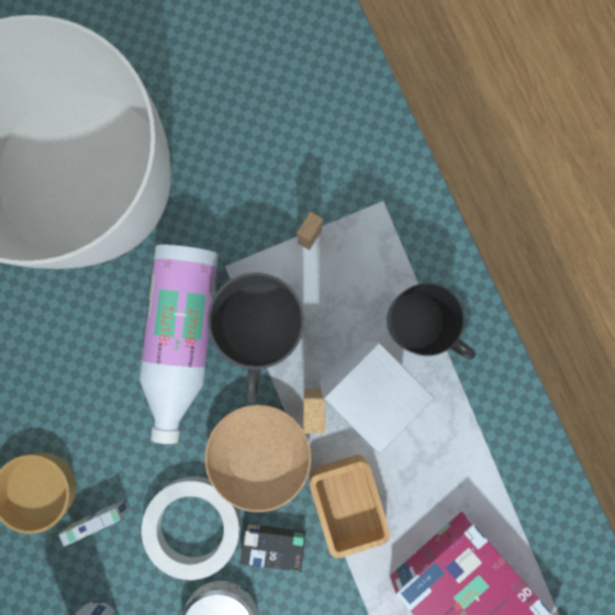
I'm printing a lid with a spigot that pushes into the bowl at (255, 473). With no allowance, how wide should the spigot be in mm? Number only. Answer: 113
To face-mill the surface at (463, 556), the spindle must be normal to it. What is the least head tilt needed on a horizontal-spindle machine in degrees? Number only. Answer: 90
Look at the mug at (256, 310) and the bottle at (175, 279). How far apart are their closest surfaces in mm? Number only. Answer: 6
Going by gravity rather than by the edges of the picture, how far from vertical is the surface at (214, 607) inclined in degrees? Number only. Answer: 90
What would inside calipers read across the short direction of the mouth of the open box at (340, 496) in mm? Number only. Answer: 57
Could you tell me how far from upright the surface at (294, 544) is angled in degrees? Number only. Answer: 90
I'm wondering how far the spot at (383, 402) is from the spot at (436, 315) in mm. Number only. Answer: 224
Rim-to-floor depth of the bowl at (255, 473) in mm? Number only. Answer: 33
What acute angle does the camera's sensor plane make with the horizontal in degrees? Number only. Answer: 2
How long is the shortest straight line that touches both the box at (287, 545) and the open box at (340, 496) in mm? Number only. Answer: 22
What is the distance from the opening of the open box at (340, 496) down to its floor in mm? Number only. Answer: 36
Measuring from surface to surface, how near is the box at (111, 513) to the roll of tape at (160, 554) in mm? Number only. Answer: 21
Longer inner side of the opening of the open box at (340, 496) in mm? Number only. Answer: 81
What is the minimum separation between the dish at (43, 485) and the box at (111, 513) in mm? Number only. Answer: 12
